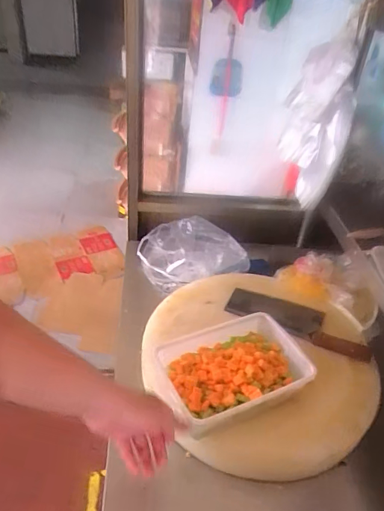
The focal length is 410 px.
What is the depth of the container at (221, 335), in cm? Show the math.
Opposite edges: (159, 398), (294, 339)
True size ≈ 26.1 cm
Size in pixels = √((294 − 159)² + (398 − 339)²) = 147 px
Depth = focal length × true size ÷ size in pixels = 410 × 26.1 ÷ 147 = 72.8 cm
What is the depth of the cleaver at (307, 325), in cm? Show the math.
Opposite edges: (230, 297), (372, 352)
True size ≈ 33.0 cm
Size in pixels = √((372 − 230)² + (352 − 297)²) = 152 px
Depth = focal length × true size ÷ size in pixels = 410 × 33.0 ÷ 152 = 89.0 cm
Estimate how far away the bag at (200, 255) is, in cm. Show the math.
Opposite edges: (144, 274), (242, 246)
True size ≈ 27.4 cm
Size in pixels = √((242 − 144)² + (274 − 246)²) = 102 px
Depth = focal length × true size ÷ size in pixels = 410 × 27.4 ÷ 102 = 110.1 cm
